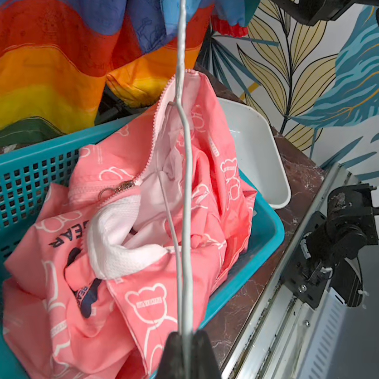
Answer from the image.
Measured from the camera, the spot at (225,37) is 80.8 cm away.
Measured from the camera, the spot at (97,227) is 23.8 cm away.
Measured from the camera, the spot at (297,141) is 83.8 cm away.
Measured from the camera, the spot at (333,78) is 70.6 cm away.
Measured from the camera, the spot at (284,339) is 46.4 cm away.
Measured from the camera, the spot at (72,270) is 23.6 cm away.
